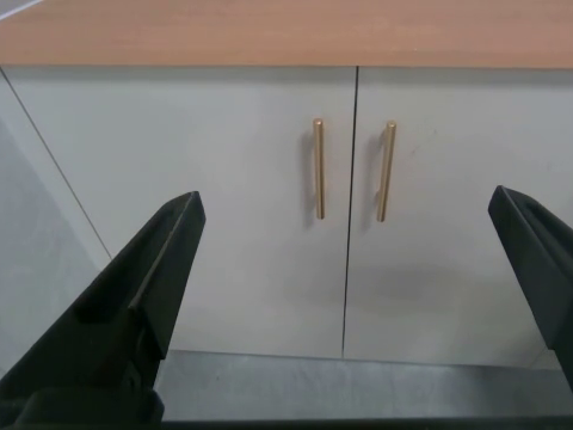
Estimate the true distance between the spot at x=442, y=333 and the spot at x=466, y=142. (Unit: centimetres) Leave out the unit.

45.5

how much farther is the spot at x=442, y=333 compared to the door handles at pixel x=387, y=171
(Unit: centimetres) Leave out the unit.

28.2

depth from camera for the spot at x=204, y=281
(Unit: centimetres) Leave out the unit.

69.5

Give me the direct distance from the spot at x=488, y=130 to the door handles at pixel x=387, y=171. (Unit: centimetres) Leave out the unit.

12.6

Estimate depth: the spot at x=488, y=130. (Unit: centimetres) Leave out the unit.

43.0

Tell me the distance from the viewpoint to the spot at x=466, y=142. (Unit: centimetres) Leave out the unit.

44.5

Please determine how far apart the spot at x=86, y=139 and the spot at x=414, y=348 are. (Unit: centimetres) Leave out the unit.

70.8

